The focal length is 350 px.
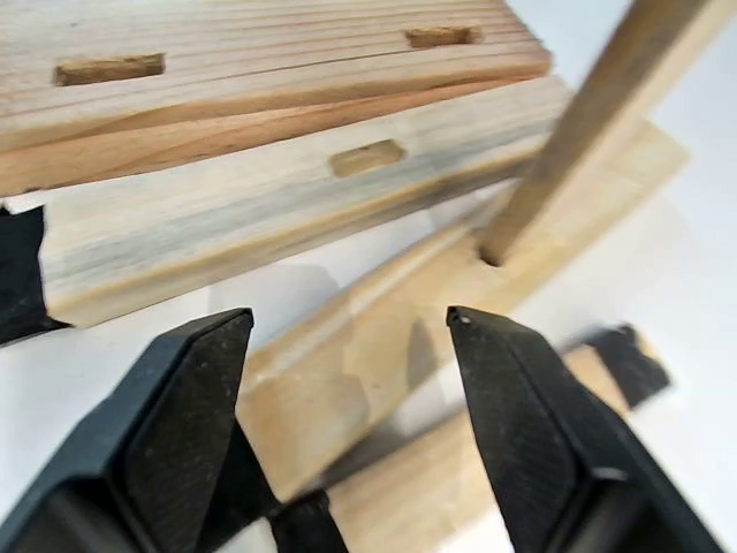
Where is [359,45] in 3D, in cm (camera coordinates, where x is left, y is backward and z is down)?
(0.1, -14.8, -10.6)

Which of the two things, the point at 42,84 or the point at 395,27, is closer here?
the point at 42,84

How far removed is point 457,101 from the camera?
6.33 inches

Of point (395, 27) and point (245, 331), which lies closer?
point (245, 331)

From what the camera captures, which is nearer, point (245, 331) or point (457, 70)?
point (245, 331)

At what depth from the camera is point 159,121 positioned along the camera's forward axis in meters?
0.119

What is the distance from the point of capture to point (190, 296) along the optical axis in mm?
124

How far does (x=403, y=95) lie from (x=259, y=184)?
7.5cm

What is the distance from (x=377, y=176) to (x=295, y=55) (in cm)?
5.9

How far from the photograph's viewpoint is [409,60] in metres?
0.149

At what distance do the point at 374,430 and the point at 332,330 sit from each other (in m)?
0.035

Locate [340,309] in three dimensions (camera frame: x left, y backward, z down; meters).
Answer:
(0.008, -0.119, 0.004)

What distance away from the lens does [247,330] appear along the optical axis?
98 mm

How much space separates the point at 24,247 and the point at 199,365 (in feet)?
0.282

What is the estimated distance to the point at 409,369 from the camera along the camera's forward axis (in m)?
0.113

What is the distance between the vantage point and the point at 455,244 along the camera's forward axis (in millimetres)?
136

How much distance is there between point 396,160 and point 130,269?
10.1cm

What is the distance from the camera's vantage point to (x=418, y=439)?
10.8 cm

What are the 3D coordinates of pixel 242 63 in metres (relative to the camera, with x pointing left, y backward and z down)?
(0.046, -0.132, -0.088)

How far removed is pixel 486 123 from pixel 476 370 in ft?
0.397

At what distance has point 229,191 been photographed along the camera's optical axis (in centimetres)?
12.3
